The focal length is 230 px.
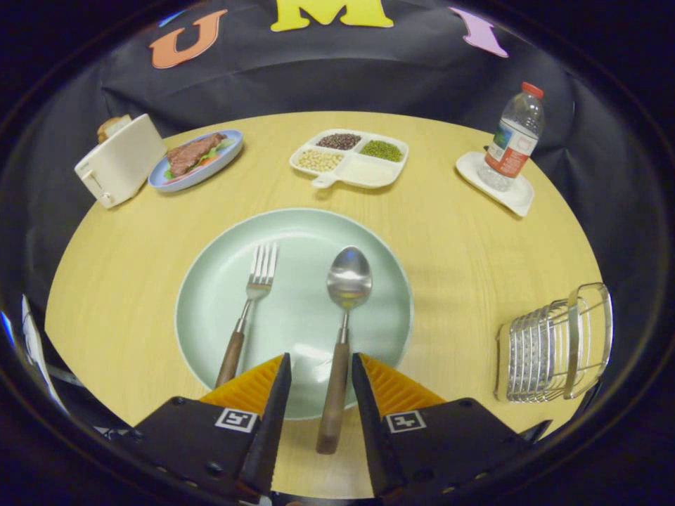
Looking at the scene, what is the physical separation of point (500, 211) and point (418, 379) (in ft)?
0.923

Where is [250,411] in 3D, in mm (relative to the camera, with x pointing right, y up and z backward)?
(-38, -80, -69)

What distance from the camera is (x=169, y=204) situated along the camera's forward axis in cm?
28.5

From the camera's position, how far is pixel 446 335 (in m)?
0.175

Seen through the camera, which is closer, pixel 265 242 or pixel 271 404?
pixel 271 404

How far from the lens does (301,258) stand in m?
0.217

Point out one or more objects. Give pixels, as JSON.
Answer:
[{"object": "round wooden table", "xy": [114, 280]}, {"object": "toaster", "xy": [119, 169]}]

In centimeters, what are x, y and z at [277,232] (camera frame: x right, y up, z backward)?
(-6.1, 2.5, -22.6)

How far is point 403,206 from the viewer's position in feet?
0.875

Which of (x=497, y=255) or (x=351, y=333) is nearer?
(x=351, y=333)

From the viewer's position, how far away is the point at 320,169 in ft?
0.961

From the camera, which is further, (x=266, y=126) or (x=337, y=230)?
(x=266, y=126)

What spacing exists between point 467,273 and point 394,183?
0.548 feet

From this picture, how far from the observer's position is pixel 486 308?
0.613 feet

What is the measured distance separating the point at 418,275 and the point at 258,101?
71.2cm

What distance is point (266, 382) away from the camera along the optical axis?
0.100 m

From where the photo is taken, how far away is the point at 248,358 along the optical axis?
161 mm

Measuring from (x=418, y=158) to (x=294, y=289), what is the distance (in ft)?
1.022
